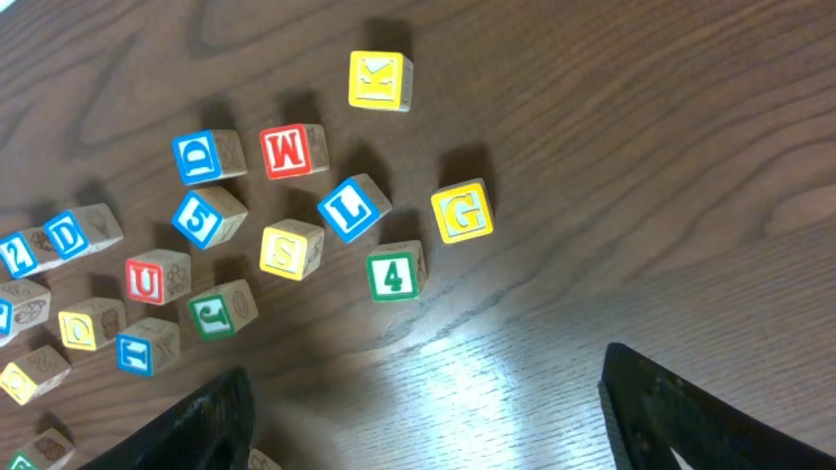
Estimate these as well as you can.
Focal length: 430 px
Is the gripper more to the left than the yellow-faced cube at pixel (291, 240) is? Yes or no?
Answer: no
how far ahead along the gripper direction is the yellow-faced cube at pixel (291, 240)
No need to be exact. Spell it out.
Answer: seventeen centimetres
